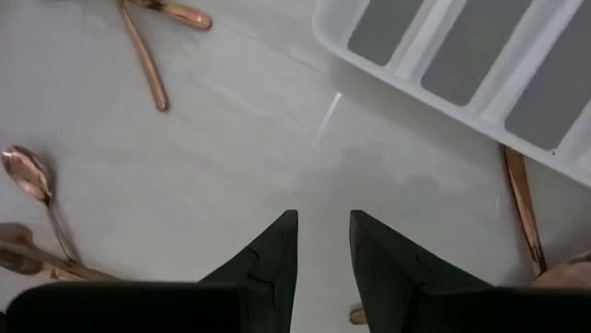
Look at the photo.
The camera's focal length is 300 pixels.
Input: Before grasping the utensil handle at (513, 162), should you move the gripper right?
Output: Yes
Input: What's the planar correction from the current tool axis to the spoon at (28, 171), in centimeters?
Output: Move the gripper 25.8 centimeters to the left and 4.3 centimeters down.
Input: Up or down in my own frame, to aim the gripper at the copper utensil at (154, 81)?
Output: Move up.
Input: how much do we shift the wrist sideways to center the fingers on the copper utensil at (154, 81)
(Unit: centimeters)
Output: Probably 13.1 centimeters to the left.
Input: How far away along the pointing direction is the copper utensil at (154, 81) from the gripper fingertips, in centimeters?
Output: Around 16.6 centimeters forward.
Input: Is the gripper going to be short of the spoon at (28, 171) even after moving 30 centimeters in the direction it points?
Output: No
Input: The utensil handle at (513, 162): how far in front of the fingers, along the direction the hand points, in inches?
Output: It's 3.5 inches.
